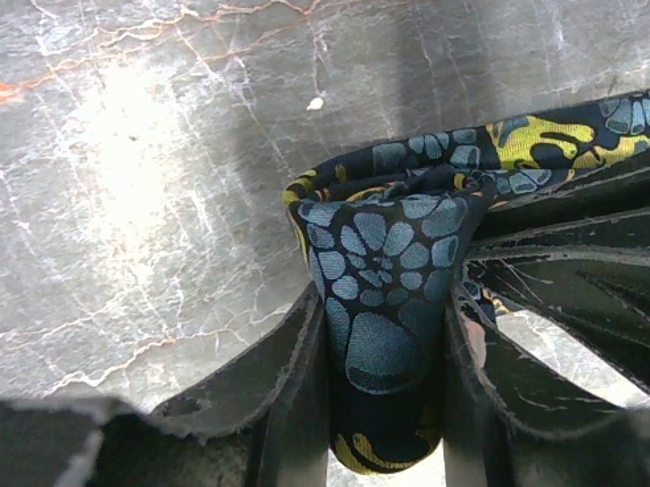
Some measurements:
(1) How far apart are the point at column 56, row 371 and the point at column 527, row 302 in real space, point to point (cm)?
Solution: About 13.9cm.
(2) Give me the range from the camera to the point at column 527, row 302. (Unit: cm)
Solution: About 14.4cm.
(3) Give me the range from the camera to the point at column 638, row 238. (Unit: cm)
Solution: About 10.5cm.
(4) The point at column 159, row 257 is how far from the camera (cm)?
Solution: About 17.6cm.
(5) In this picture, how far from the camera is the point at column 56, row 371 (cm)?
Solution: About 18.2cm.
